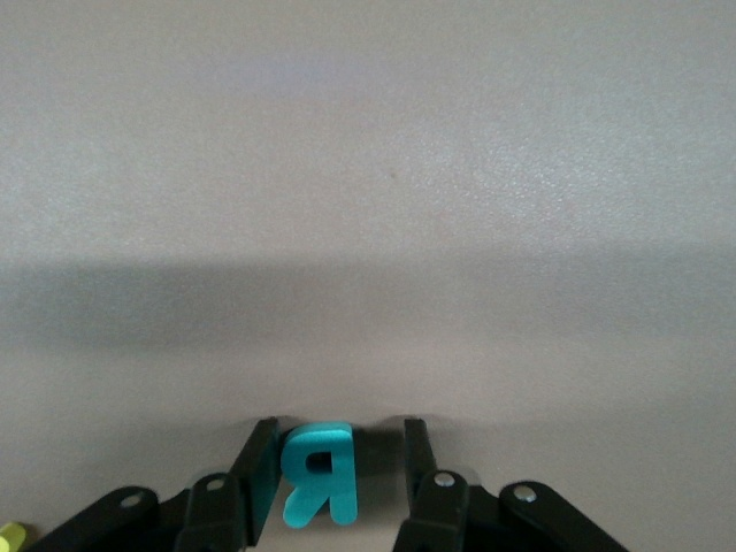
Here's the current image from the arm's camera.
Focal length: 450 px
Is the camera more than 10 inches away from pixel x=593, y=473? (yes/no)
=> no
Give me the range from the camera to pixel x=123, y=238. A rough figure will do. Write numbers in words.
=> six inches
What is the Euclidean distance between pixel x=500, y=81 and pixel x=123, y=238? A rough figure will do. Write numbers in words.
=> five inches
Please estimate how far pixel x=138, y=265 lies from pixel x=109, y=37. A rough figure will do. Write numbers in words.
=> three inches
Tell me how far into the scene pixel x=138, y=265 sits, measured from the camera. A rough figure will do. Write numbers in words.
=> six inches
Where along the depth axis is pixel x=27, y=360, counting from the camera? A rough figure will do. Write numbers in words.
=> six inches
